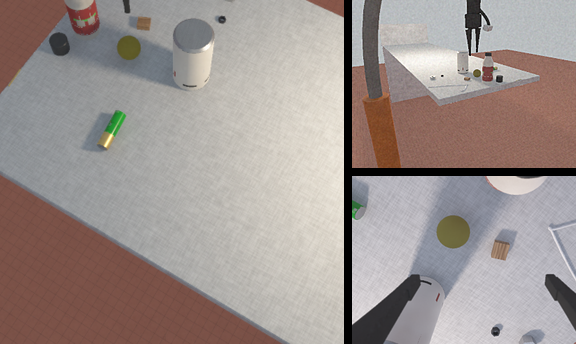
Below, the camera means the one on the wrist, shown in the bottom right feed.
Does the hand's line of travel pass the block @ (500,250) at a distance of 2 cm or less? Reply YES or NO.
NO
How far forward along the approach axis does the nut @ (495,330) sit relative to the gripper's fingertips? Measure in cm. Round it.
12 cm
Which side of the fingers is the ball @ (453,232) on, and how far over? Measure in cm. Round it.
3 cm to the left
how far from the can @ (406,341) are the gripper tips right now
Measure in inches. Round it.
4 in
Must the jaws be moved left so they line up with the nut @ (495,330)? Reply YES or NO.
NO
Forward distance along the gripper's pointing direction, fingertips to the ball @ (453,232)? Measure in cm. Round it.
9 cm
